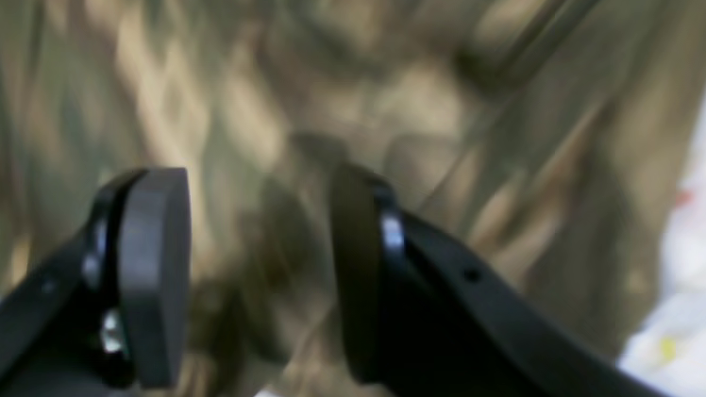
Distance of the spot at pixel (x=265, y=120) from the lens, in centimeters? Close to 19.1 cm.
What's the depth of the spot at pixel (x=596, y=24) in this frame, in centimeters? Roughly 18.5 cm from the viewpoint.
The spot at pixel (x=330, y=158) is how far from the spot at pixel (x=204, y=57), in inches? ~2.4 in
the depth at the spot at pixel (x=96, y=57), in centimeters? I'd estimate 19.5 cm.
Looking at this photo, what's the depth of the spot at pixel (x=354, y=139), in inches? The depth is 7.5 in.
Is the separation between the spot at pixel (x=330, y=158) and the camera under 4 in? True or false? False.
